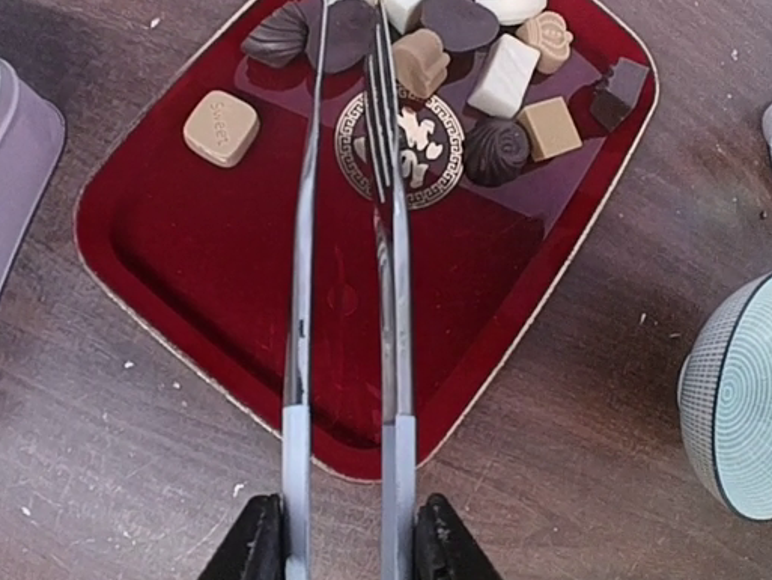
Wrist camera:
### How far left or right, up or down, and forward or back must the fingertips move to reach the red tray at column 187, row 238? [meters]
Left by 0.06 m / up by 0.01 m / forward by 0.12 m.

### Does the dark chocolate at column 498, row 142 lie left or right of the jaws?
Right.

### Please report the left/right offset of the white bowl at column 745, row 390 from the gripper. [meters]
Right by 0.21 m.

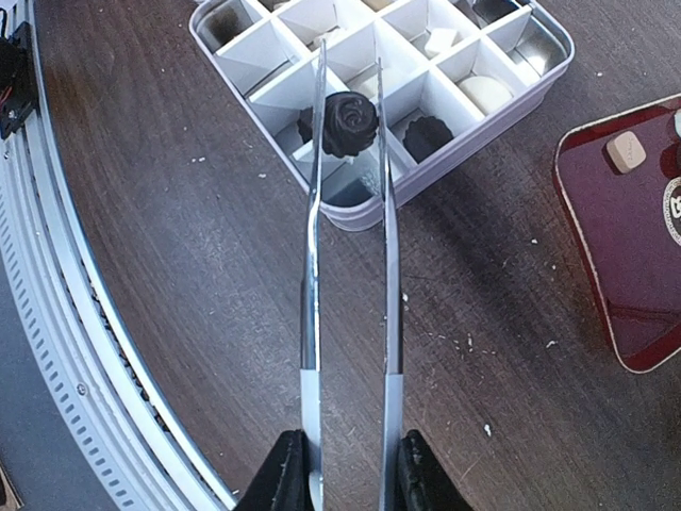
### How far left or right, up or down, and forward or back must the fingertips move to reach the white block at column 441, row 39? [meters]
Right by 0.06 m / up by 0.13 m / forward by 0.16 m.

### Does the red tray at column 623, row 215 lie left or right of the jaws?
Right.

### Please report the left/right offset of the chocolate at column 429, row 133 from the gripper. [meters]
Right by 0.05 m.

